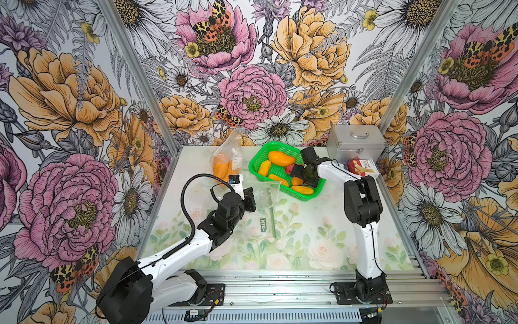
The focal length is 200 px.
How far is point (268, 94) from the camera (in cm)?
101.0
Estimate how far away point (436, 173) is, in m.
0.805
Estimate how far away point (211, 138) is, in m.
1.221
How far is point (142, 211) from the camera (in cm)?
95.4
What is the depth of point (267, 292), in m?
0.770
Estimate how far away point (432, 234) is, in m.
0.824
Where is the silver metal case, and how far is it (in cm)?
(366, 142), 107.7 cm
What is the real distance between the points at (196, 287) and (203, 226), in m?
0.203
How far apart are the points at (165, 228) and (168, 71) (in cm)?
70.1
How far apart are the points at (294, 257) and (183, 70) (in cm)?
94.2
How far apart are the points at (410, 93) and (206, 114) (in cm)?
99.4
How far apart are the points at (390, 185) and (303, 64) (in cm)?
77.1
